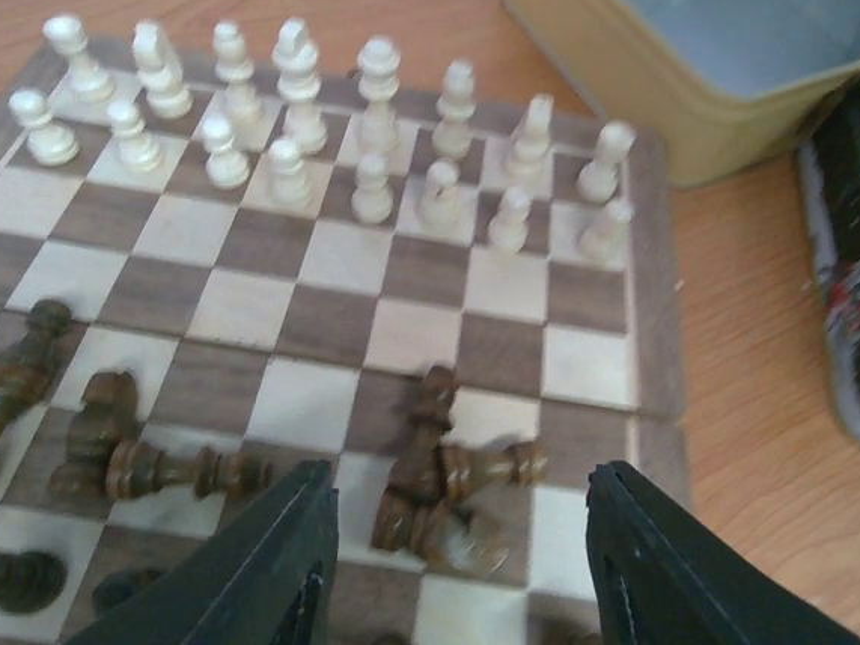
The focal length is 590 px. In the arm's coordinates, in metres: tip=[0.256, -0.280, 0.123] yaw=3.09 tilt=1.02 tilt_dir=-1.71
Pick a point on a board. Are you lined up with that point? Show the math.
Board: at (259, 306)
Where the gripper would land if lowered straight down: (422, 574)
Error right in the image ≈ -0.061 m
Error up in the image ≈ 0.084 m
Image right, in the arm's axes = (cos(yaw), sin(yaw)) = (cos(3.09), sin(3.09)) = (-0.999, 0.052)
Image up, in the arm's axes = (-sin(yaw), cos(yaw)) = (-0.052, -0.999)
Move = error right * image right + error up * image up = -0.061 * (-0.999, 0.052) + 0.084 * (-0.052, -0.999) = (0.057, -0.087) m
New position = tip + move = (0.256, -0.280) + (0.057, -0.087) = (0.313, -0.367) m
Distance to move = sqrt(0.057^2 + (-0.087)^2) = 0.104 m
Lined up (within 0.02 m)? 0.104 >= 0.02, so no
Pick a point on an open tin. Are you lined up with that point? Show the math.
Open tin: at (732, 42)
Where the gripper would land if lowered straight down: (422, 574)
Error right in the image ≈ 0.184 m
Error up in the image ≈ 0.306 m
Image right, in the arm's axes = (cos(yaw), sin(yaw)) = (cos(3.09), sin(3.09)) = (-0.999, 0.052)
Image up, in the arm's axes = (-sin(yaw), cos(yaw)) = (-0.052, -0.999)
Move = error right * image right + error up * image up = 0.184 * (-0.999, 0.052) + 0.306 * (-0.052, -0.999) = (-0.200, -0.296) m
New position = tip + move = (0.256, -0.280) + (-0.200, -0.296) = (0.056, -0.576) m
Distance to move = sqrt((-0.200)^2 + (-0.296)^2) = 0.357 m
Lined up (within 0.02 m)? 0.357 >= 0.02, so no
